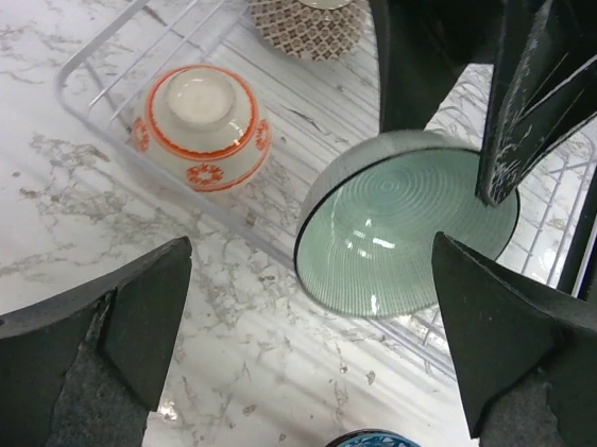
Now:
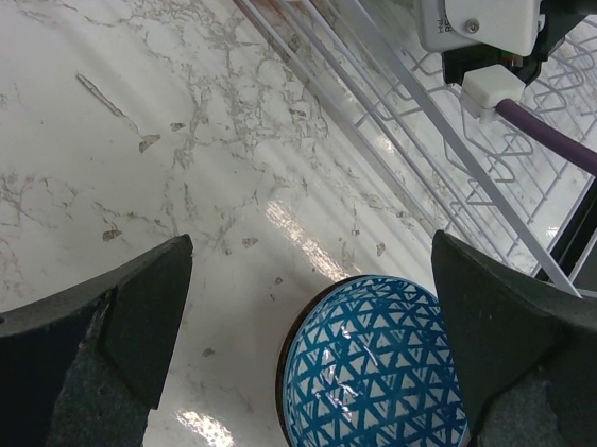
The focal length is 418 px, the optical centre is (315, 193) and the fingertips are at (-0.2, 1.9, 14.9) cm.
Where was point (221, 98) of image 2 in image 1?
[198, 290]
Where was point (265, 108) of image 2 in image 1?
[237, 285]
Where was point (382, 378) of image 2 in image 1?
out of view
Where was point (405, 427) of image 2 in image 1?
out of view
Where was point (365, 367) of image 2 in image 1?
out of view
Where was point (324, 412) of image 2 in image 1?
out of view
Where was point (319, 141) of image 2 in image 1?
[292, 297]
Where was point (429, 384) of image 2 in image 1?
out of view
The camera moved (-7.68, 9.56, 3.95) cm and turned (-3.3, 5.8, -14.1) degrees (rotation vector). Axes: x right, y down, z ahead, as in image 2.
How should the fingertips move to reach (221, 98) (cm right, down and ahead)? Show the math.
Same point in image 1: (198, 290)
Lens distortion: small
Corrected for the turn = (198, 290) rotated by (3.3, -5.8, 14.1) degrees = (135, 231)
Parallax in y = 231 - 98 = 133 px
Pixels from centre = 231 - 193 = 38 px
Depth = (focal length · move down - pixels from centre · move ahead) / parallax = (418 · 9.56 - 38 · 3.95) / 133 = (3996.08 - 150.1) / 133 = 3845.98 / 133 = 28.9 cm
Right of the camera = (x - centre x) · depth / focal length = (221 - 315) · 28.9 / 418 = -6.5 cm
Down from the camera = (y - centre y) · depth / focal length = (98 - 193) · 28.9 / 418 = -6.6 cm
From the fingertips = (right, down, depth) - fingertips = (-6.5, -6.6, 28.9) - (-0.2, 1.9, 14.9) = (-6.3, -8.5, 14.0) cm
Between the fingers? no
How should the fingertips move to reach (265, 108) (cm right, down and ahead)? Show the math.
Same point in image 1: (237, 285)
Lens distortion: small
Corrected for the turn = (237, 285) rotated by (3.3, -5.8, 14.1) degrees = (176, 235)
Parallax in y = 235 - 108 = 127 px
Pixels from centre = 235 - 193 = 42 px
Depth = (focal length · move down - pixels from centre · move ahead) / parallax = (418 · 9.56 - 42 · 3.95) / 127 = (3996.08 - 165.9) / 127 = 3830.18 / 127 = 30.2 cm
Right of the camera = (x - centre x) · depth / focal length = (265 - 315) · 30.2 / 418 = -3.6 cm
Down from the camera = (y - centre y) · depth / focal length = (108 - 193) · 30.2 / 418 = -6.1 cm
From the fingertips = (right, down, depth) - fingertips = (-3.6, -6.1, 30.2) - (-0.2, 1.9, 14.9) = (-3.4, -8.0, 15.3) cm
Between the fingers? no
